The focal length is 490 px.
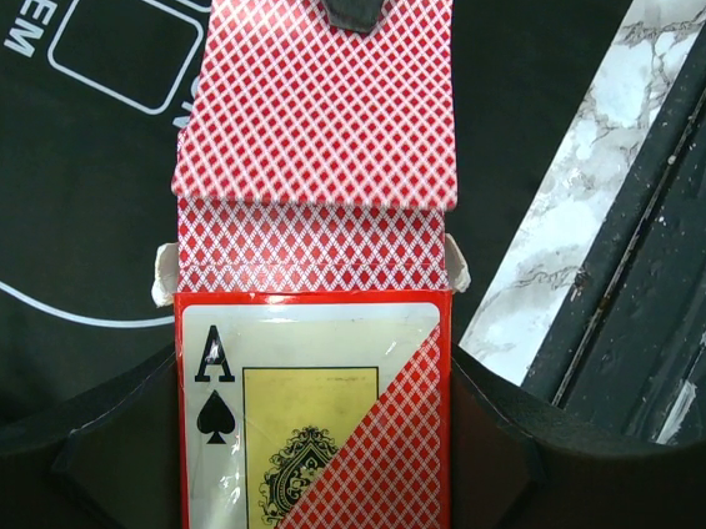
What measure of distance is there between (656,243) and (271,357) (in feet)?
1.005

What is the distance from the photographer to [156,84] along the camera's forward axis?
33.2 centimetres

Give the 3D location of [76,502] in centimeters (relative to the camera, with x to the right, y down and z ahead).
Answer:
(-4.1, 3.5, 7.0)

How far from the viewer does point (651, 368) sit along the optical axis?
318 millimetres

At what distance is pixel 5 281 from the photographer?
1.069 feet

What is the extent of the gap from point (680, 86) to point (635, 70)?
0.031 meters

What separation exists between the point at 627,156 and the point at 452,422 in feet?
0.941

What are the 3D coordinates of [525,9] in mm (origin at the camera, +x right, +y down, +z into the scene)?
(114, -169, 331)

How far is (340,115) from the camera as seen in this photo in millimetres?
115

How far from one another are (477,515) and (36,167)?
0.358 meters

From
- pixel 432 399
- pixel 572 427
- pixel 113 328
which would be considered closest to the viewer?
pixel 572 427

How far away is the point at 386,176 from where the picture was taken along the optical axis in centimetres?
11.0

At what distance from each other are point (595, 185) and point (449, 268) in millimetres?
253

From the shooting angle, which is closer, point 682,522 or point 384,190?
point 682,522

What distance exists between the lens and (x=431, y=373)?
10.9 centimetres

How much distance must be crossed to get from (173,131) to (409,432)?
0.946 feet

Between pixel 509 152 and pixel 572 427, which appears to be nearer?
pixel 572 427

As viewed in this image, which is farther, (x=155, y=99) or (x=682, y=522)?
(x=155, y=99)

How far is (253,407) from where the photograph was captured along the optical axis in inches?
4.33

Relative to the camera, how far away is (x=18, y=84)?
0.334 m

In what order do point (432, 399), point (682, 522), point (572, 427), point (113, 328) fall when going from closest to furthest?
point (682, 522) → point (572, 427) → point (432, 399) → point (113, 328)

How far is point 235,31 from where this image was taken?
0.124 meters

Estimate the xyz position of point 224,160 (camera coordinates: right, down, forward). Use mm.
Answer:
(-29, -24, 111)
